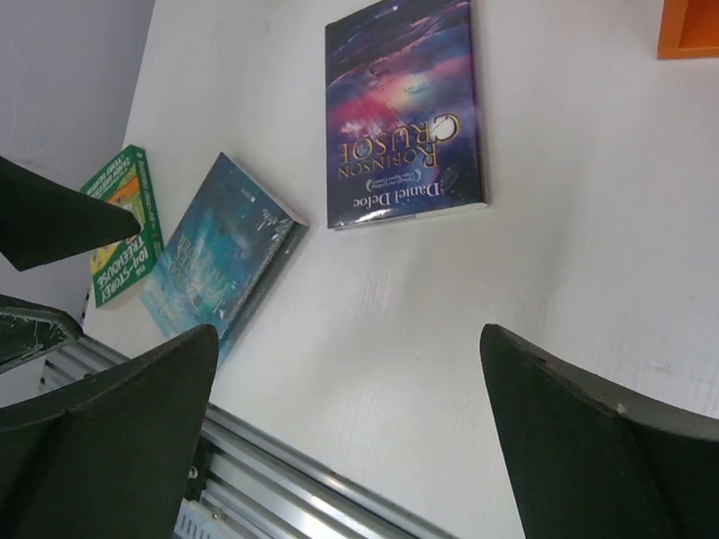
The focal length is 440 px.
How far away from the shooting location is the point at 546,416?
99mm

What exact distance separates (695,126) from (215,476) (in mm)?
548

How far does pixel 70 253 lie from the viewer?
9.68 inches

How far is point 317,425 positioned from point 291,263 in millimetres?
167

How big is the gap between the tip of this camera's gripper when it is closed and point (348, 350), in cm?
27.8

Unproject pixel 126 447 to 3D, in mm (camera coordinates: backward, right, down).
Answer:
(-89, -48, 36)

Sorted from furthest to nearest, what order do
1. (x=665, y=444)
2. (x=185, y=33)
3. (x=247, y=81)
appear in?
1. (x=185, y=33)
2. (x=247, y=81)
3. (x=665, y=444)

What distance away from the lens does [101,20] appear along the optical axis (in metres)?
0.668

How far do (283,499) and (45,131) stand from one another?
0.612 metres

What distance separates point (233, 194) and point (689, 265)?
1.381ft

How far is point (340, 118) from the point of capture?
43.1 centimetres

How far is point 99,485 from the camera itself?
0.263 feet

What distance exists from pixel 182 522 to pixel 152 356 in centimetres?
49.4

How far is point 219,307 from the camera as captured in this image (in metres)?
0.479

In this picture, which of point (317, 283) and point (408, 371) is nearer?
point (408, 371)

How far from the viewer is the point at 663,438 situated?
2.45 inches

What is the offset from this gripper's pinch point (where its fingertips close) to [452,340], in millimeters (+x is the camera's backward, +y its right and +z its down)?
(-221, 82, 37)

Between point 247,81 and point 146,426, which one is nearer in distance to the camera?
point 146,426

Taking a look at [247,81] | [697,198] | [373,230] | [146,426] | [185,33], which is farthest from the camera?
[185,33]

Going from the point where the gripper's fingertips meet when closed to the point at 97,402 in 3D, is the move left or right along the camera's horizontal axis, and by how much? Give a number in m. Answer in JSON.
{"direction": "left", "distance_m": 0.045}

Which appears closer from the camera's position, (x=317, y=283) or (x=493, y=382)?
(x=493, y=382)

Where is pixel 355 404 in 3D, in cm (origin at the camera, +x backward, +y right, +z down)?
(-41.1, -0.4, 12.3)

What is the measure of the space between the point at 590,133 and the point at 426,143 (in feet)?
0.418

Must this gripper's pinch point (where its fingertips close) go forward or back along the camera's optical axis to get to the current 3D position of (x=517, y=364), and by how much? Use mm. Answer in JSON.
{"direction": "back", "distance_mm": 32}

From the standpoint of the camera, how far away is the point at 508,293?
0.351m

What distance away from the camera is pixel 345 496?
0.409m

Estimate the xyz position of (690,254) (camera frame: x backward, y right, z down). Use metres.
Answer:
(-0.292, 0.222, -0.013)
